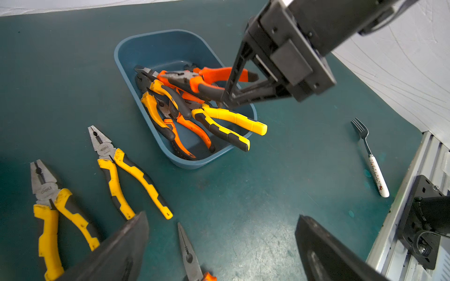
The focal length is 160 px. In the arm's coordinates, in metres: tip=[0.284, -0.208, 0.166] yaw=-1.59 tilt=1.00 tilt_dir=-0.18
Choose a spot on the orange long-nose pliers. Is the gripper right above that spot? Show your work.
Orange long-nose pliers: pixel (195, 80)
Where the gripper would land: (195, 227)
Error right in the picture ≈ -0.025 m
Error up in the picture ≈ 0.154 m
Picture right, in the arm's axes = (cos(yaw), sin(yaw)) = (cos(-1.59), sin(-1.59)) = (-0.019, -1.000)
Picture up, in the arm's axes = (-sin(yaw), cos(yaw)) = (1.000, -0.019)
Move = error right · picture right + error up · picture up = -0.025 · (-0.019, -1.000) + 0.154 · (1.000, -0.019) = (0.154, 0.022) m
Target = tip + move = (0.284, -0.208) + (0.154, 0.022) = (0.438, -0.186) m
Length of the move = √(0.154² + 0.022²) = 0.156 m
Lined up (within 0.02 m)? 0.156 ≥ 0.02, so no
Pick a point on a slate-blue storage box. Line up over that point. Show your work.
Slate-blue storage box: pixel (165, 48)
Where the gripper would land: (195, 227)
Error right in the picture ≈ -0.082 m
Error up in the picture ≈ 0.268 m
Picture right, in the arm's axes = (cos(yaw), sin(yaw)) = (cos(-1.59), sin(-1.59)) = (-0.019, -1.000)
Picture up, in the arm's axes = (-sin(yaw), cos(yaw)) = (1.000, -0.019)
Move = error right · picture right + error up · picture up = -0.082 · (-0.019, -1.000) + 0.268 · (1.000, -0.019) = (0.270, 0.077) m
Target = tip + move = (0.284, -0.208) + (0.270, 0.077) = (0.554, -0.131) m
Length of the move = √(0.270² + 0.077²) = 0.281 m
Lined up before moving (within 0.02 m)? 0.281 ≥ 0.02, so no
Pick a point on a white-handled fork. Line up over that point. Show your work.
White-handled fork: pixel (372, 165)
Where the gripper would land: (195, 227)
Error right in the picture ≈ 0.382 m
Error up in the picture ≈ 0.112 m
Picture right, in the arm's axes = (cos(yaw), sin(yaw)) = (cos(-1.59), sin(-1.59)) = (-0.019, -1.000)
Picture up, in the arm's axes = (-sin(yaw), cos(yaw)) = (1.000, -0.019)
Move = error right · picture right + error up · picture up = 0.382 · (-0.019, -1.000) + 0.112 · (1.000, -0.019) = (0.105, -0.384) m
Target = tip + move = (0.284, -0.208) + (0.105, -0.384) = (0.389, -0.592) m
Length of the move = √(0.105² + (-0.384)²) = 0.398 m
Lined up before moving (within 0.02 m)? 0.398 ≥ 0.02, so no
